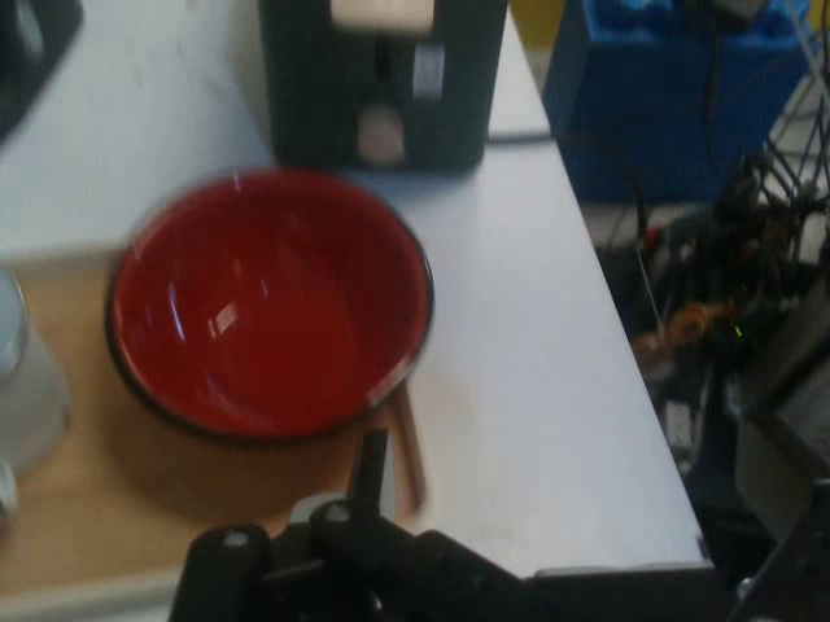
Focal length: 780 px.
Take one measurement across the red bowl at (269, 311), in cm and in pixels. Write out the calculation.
Actual span ≈ 15.1 cm
Edge pixels: (109, 305), (431, 305)
Span in pixels = 431 - 109 = 322 px
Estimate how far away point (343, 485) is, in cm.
39.5
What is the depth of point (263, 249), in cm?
43.5
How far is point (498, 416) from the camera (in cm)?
42.2
